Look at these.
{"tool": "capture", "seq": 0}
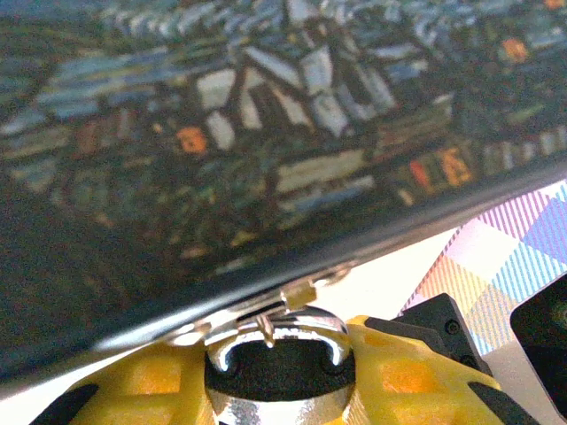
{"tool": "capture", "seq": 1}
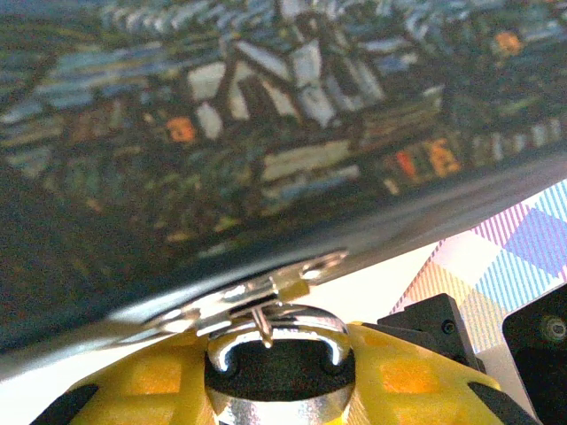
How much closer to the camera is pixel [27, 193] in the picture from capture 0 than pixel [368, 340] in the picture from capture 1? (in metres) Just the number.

0.026

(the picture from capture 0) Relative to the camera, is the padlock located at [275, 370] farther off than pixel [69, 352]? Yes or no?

yes

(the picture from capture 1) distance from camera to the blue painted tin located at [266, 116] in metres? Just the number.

0.057

